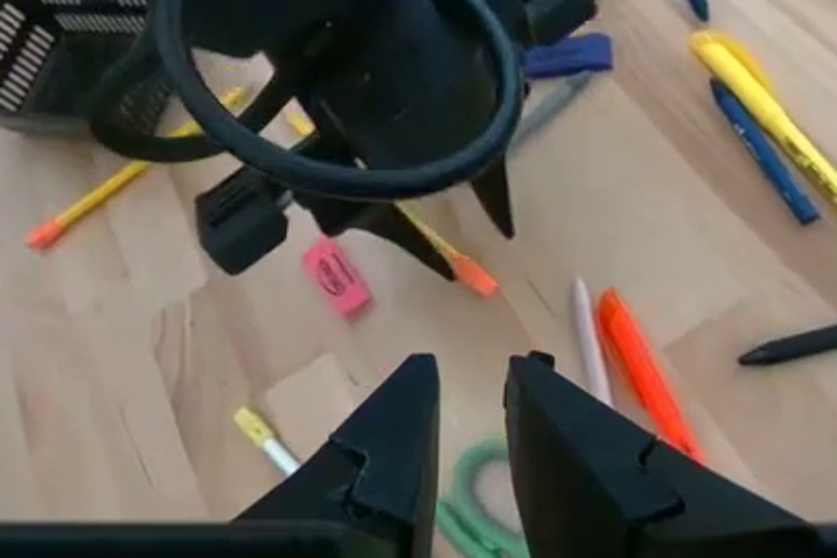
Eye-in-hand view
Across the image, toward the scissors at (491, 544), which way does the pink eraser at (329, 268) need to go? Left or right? right
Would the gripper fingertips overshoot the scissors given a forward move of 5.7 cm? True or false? False.
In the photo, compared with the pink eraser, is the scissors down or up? down
